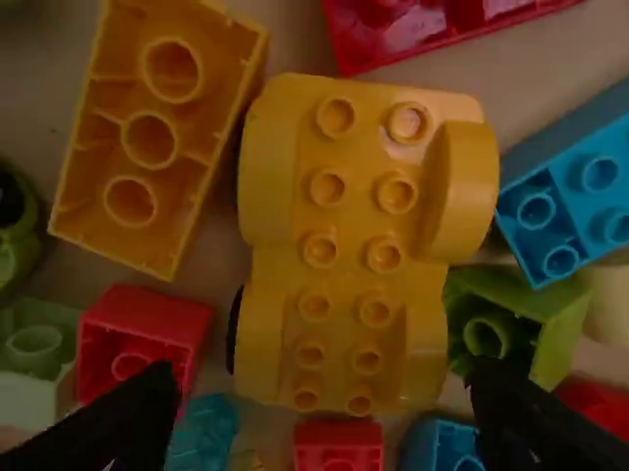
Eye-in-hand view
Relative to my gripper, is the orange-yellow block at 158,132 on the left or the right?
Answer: left
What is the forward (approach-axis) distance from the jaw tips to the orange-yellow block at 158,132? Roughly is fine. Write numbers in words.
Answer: two centimetres
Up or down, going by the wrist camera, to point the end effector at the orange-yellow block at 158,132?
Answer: up
